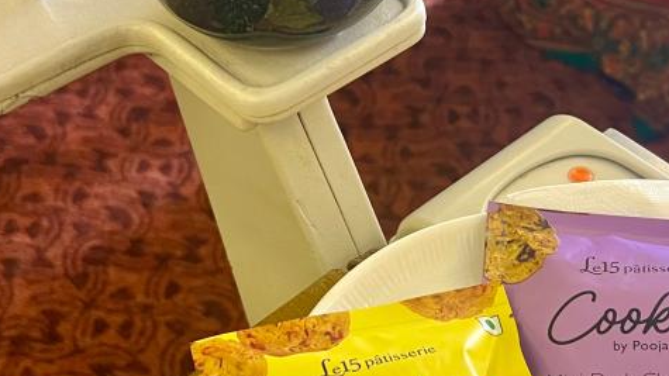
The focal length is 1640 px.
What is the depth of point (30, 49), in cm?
54.9
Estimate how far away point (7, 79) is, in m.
0.538
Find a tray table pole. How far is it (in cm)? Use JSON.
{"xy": [279, 199], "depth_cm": 66.6}
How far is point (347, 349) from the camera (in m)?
0.548
